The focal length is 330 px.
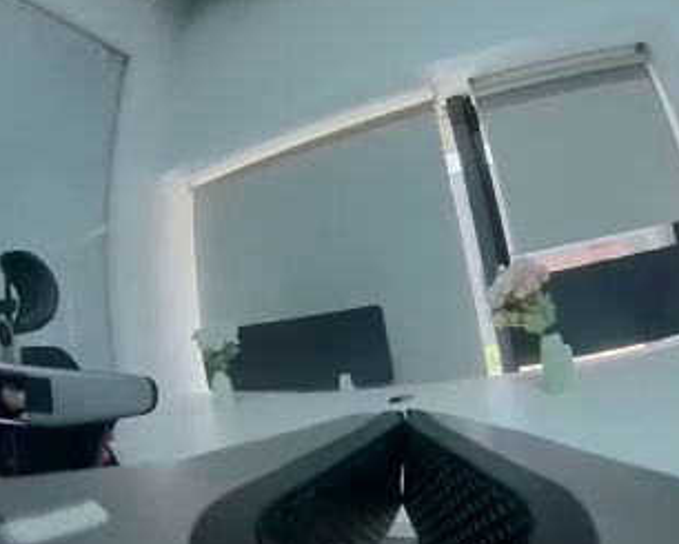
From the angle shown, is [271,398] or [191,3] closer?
[271,398]

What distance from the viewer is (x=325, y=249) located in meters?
1.277

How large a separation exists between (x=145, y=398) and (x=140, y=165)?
5.249 feet

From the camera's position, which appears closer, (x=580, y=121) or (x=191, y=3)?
(x=580, y=121)

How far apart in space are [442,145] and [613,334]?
0.813 metres

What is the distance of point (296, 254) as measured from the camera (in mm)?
1338

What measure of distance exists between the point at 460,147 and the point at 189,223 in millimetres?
1316

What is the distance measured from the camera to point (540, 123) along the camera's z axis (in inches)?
37.64

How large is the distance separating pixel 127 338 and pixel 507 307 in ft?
4.582

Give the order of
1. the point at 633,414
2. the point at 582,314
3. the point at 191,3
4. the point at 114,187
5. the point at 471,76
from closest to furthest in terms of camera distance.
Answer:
the point at 633,414
the point at 582,314
the point at 471,76
the point at 114,187
the point at 191,3

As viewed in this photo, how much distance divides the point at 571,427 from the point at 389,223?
2.856 feet

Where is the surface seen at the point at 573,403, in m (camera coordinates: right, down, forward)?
(0.421, 0.256, 0.505)

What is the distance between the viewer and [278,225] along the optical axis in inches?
54.56

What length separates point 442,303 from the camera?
1.063m

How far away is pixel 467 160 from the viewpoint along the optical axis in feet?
3.693

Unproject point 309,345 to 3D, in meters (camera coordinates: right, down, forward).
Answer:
(-0.099, 0.235, 1.087)

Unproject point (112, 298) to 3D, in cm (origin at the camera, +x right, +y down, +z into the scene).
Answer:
(-91.9, 11.4, 128.0)

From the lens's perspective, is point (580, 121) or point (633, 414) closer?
point (633, 414)

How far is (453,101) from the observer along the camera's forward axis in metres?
1.149

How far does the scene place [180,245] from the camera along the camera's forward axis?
1588 millimetres

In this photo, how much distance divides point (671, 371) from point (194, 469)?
790 millimetres

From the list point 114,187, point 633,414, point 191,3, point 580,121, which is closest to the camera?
point 633,414

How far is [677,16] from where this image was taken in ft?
1.831
